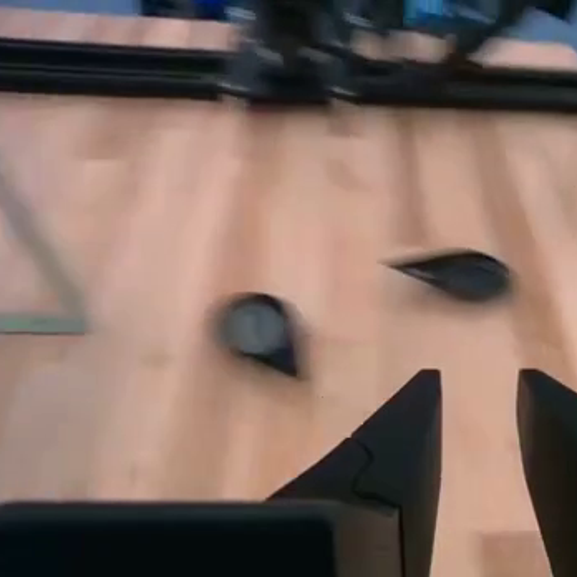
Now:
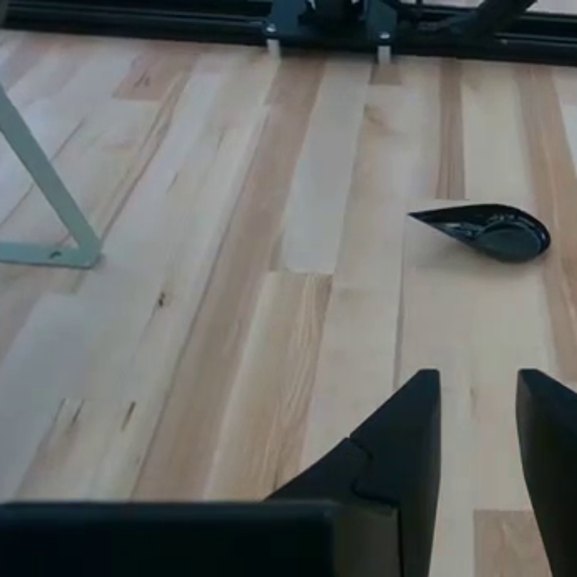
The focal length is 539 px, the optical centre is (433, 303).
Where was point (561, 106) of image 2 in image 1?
[506, 151]
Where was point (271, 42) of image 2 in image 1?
[227, 97]
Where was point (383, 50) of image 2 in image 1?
[337, 101]
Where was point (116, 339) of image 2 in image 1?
[114, 402]
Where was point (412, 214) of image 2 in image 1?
[384, 262]
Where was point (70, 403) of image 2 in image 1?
[75, 470]
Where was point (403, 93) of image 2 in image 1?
[363, 144]
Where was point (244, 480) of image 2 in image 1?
hidden
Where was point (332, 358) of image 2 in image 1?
[327, 406]
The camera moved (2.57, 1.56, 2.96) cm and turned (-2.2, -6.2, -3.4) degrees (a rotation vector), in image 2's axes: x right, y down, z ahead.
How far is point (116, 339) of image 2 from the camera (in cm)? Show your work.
Match in image 1: (114, 402)
Lens distortion: small
With the camera's turn undone = (114, 402) rotated by (2.2, 6.2, 3.4) degrees = (185, 360)
Parallax in x = 185 - 116 = 69 px
Pixels from centre = 185 - 433 = -248 px
Depth = (focal length × move right - pixels from centre × move ahead) / parallax = (539 × 2.57 - (-248) × 2.96) / 69 = (1385.23 - (-734.08)) / 69 = 2119.31 / 69 = 30.7 cm
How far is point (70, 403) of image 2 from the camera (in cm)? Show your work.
Match in image 1: (75, 470)
Lens distortion: small
With the camera's turn undone = (75, 470) rotated by (2.2, 6.2, 3.4) degrees = (149, 420)
Parallax in x = 149 - 70 = 79 px
Pixels from centre = 149 - 433 = -284 px
Depth = (focal length × move right - pixels from centre × move ahead) / parallax = (539 × 2.57 - (-284) × 2.96) / 79 = (1385.23 - (-840.64)) / 79 = 2225.87 / 79 = 28.2 cm
